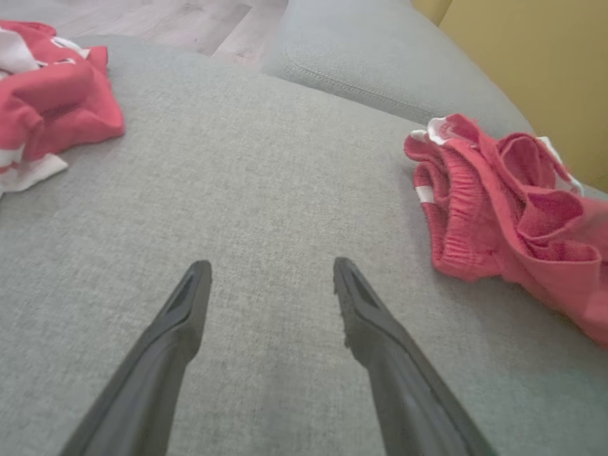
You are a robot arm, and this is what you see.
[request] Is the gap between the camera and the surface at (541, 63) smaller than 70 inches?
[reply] Yes.
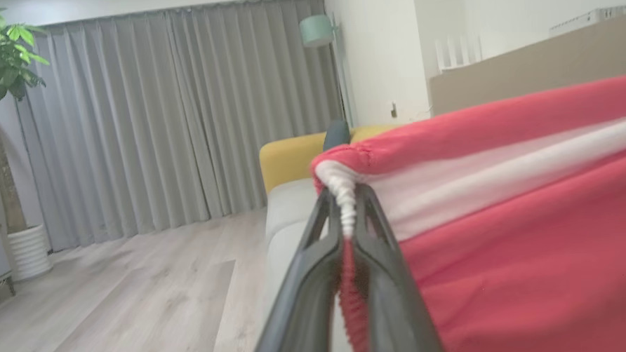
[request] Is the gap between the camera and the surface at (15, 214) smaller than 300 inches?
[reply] Yes.
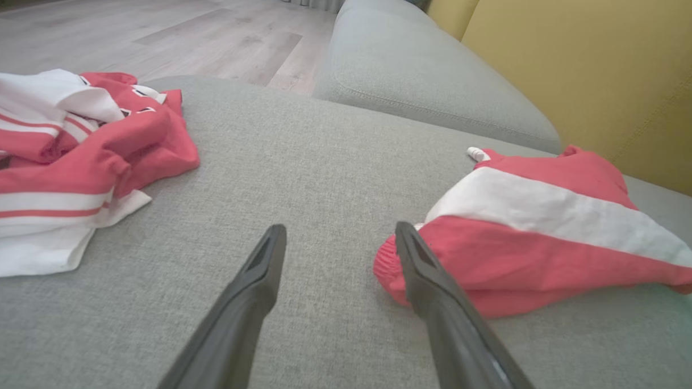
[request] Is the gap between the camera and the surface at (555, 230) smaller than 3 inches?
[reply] No.
